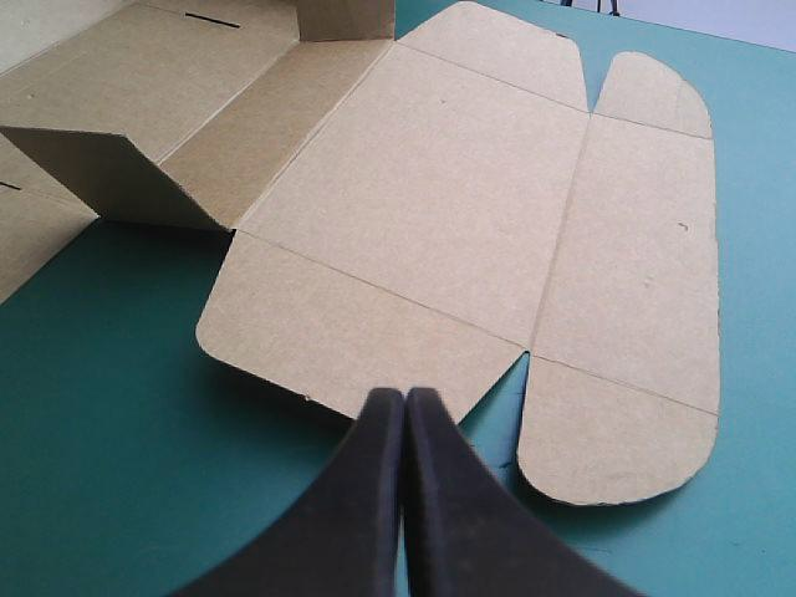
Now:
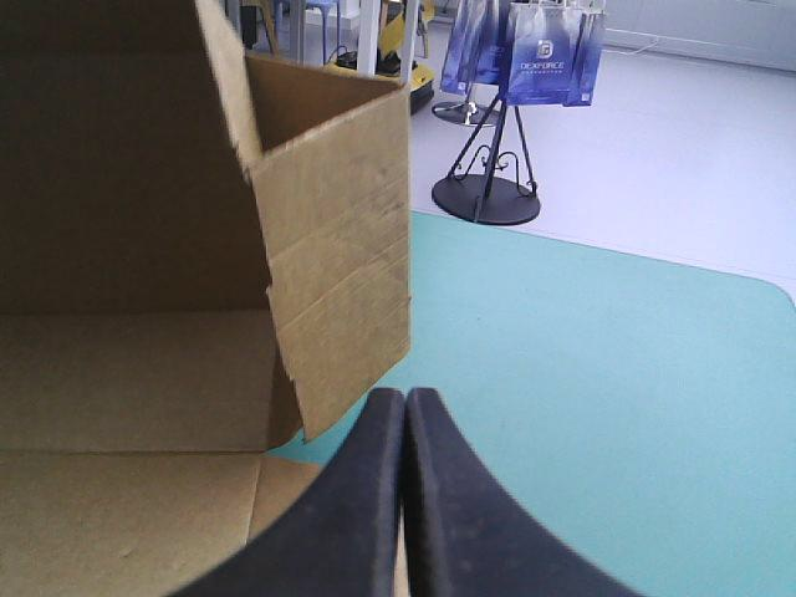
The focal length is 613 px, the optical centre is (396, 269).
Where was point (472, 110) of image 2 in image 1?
out of view
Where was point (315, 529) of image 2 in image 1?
on the gripper
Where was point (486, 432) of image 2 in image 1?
[572, 217]
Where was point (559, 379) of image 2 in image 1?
[662, 168]
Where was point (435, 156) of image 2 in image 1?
out of view
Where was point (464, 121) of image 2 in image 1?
out of view
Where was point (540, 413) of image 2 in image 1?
[637, 201]
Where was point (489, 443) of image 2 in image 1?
[574, 229]
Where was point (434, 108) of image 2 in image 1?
out of view
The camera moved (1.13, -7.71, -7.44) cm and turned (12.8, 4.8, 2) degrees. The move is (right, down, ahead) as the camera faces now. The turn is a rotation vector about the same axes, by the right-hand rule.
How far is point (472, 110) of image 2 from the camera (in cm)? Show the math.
Same point in image 1: out of view, so can't triangulate
Estimated depth ≈ 346.1 cm
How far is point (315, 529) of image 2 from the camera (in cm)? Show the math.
Same point in image 1: it moves with the camera, so can't triangulate
Estimated depth ≈ 7.2 cm
